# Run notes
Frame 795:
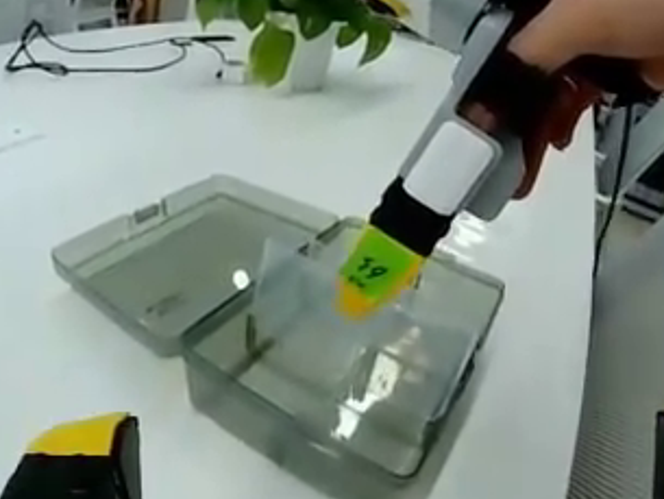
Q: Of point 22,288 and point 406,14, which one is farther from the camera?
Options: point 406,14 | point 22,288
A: point 22,288
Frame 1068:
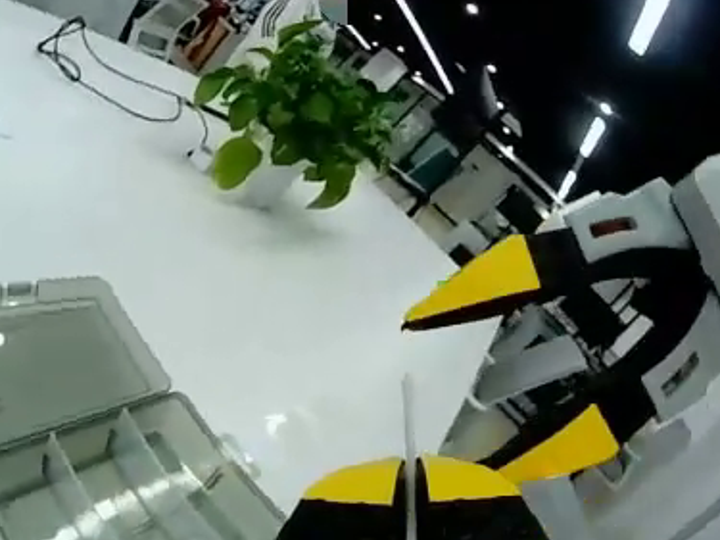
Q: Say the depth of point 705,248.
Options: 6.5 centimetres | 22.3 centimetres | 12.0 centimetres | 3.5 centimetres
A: 12.0 centimetres
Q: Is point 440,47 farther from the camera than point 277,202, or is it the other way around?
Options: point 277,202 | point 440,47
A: point 440,47
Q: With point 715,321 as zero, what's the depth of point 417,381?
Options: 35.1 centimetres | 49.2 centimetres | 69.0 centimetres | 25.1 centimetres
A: 49.2 centimetres
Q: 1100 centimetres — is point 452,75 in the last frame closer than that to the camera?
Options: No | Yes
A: Yes
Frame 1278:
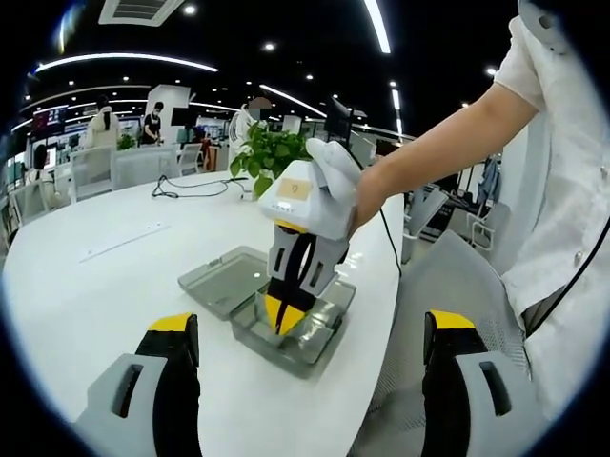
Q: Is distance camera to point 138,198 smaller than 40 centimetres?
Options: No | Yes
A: No
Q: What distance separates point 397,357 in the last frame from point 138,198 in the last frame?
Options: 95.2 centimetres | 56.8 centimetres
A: 95.2 centimetres
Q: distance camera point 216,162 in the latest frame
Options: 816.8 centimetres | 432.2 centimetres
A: 432.2 centimetres
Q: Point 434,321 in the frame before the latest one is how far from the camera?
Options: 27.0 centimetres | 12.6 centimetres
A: 12.6 centimetres
